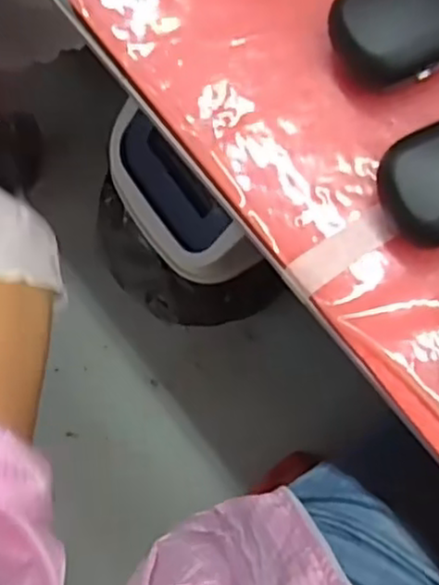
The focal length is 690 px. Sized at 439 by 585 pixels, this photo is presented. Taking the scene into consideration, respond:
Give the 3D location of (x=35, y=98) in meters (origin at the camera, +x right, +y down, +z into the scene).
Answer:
(-0.291, -0.304, 1.154)

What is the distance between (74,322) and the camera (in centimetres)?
114.7

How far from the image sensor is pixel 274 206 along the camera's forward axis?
370 millimetres

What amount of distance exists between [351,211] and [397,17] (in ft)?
0.303

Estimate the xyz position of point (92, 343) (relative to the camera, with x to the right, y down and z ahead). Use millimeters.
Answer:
(-210, 86, 1145)

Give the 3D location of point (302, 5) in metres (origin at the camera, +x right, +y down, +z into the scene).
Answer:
(0.045, -0.155, 0.398)

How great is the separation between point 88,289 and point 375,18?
0.867 meters

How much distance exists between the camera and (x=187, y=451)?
1.103 metres

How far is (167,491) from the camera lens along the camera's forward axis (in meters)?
1.096

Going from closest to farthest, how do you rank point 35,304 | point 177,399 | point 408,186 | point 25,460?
point 408,186 < point 25,460 < point 35,304 < point 177,399

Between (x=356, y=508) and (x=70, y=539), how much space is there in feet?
2.436

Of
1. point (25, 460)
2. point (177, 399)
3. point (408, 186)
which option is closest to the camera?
point (408, 186)

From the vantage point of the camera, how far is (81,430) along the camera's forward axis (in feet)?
3.701

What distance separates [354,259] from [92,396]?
0.848 meters

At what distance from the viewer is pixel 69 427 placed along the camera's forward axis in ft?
3.703

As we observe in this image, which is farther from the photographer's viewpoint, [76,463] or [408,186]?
[76,463]

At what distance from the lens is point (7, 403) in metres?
0.409

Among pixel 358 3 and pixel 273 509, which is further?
pixel 273 509

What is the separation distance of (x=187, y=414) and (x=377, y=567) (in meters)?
0.689

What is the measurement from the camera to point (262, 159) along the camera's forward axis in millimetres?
378

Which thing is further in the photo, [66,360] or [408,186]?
[66,360]

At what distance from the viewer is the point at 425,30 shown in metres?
0.344
